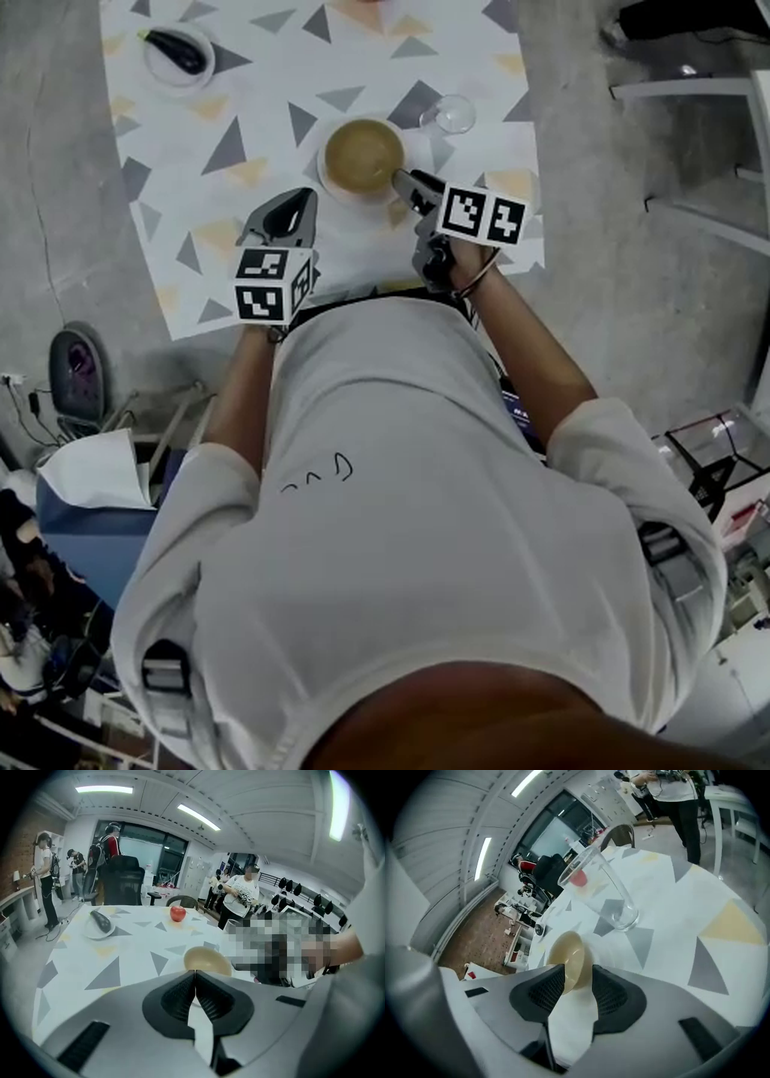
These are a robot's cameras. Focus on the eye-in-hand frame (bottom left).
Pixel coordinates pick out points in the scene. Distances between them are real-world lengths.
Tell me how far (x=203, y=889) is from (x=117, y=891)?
11.271 feet

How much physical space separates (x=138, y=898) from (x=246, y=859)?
5903 mm

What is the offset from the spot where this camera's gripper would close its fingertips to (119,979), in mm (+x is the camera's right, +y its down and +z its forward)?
(-166, 62, 33)

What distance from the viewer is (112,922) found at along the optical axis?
10.27 inches

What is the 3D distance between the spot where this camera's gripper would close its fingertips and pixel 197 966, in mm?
134

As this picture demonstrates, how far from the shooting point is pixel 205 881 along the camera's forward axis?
12.008ft

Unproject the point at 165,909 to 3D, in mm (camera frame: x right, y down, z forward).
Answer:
(-177, -98, 536)

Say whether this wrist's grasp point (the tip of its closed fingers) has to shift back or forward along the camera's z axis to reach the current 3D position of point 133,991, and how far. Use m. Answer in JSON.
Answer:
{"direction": "back", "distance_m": 0.059}

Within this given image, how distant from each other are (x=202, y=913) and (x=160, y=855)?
2.732 m

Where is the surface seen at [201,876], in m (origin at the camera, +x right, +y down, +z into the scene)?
(0.292, -1.980, 3.438)

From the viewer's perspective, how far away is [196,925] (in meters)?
0.471

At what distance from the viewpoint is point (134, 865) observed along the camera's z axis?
81.5 centimetres

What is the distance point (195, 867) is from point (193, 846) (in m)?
0.932

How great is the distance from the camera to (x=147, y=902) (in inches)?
97.87

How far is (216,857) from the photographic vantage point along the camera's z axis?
3.555 m

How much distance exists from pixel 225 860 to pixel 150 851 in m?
3.453

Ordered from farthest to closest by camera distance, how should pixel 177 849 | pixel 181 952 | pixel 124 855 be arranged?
pixel 177 849, pixel 124 855, pixel 181 952

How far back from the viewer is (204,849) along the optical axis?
3.181 metres

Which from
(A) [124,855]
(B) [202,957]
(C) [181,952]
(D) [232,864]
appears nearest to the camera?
(B) [202,957]

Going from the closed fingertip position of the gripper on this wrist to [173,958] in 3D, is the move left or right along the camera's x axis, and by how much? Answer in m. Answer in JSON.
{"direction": "left", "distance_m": 0.068}

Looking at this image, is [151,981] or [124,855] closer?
[151,981]

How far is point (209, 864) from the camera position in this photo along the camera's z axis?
3340 mm

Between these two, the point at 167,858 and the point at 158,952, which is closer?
the point at 158,952

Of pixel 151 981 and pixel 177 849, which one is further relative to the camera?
pixel 177 849

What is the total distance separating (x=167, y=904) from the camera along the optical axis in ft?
4.695

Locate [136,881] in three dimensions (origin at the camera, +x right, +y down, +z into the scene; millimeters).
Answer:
(-681, -521, 918)

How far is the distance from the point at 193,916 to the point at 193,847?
12.615ft
